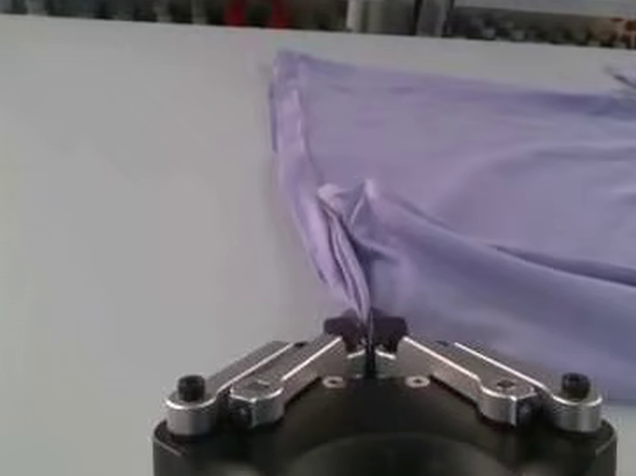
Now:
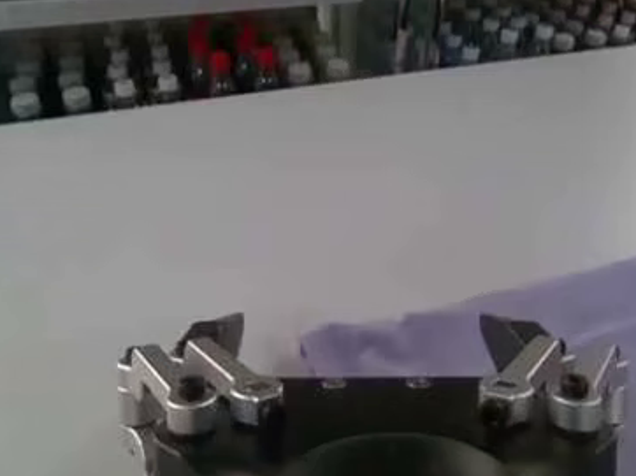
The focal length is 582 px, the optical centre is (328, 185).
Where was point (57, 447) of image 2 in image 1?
[65, 175]
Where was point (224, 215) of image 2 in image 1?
[208, 89]
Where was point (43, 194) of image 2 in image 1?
[82, 58]
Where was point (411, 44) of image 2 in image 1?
hidden
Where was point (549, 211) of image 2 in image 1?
[451, 126]
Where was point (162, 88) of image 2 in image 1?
hidden
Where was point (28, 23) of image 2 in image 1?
out of view
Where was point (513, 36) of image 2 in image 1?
hidden
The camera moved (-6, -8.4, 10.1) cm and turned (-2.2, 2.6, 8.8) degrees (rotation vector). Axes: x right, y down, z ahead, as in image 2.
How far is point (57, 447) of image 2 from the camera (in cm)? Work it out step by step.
Same point in image 1: (65, 175)
Lens distortion: small
Corrected for the turn = (65, 175) rotated by (2.2, -2.6, -8.8) degrees = (32, 196)
Disparity in y = 196 - 447 = -251 px
Pixels from centre = 196 - 185 = 11 px
Depth = (focal length × move down - pixels from centre × move ahead) / disparity = (582 × (-8.4) - 11 × 10.1) / (-251) = (-4888.8 - 111.1) / (-251) = -4999.9 / (-251) = 19.9 cm
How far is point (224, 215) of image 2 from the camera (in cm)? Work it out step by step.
Same point in image 1: (208, 89)
Lens distortion: small
Corrected for the turn = (208, 89) rotated by (2.2, -2.6, -8.8) degrees = (164, 87)
Disparity in y = 87 - 215 = -128 px
Pixels from centre = 87 - 185 = -98 px
Depth = (focal length × move down - pixels from centre × move ahead) / disparity = (582 × (-8.4) - (-98) × 10.1) / (-128) = (-4888.8 - (-989.8)) / (-128) = -3899 / (-128) = 30.5 cm
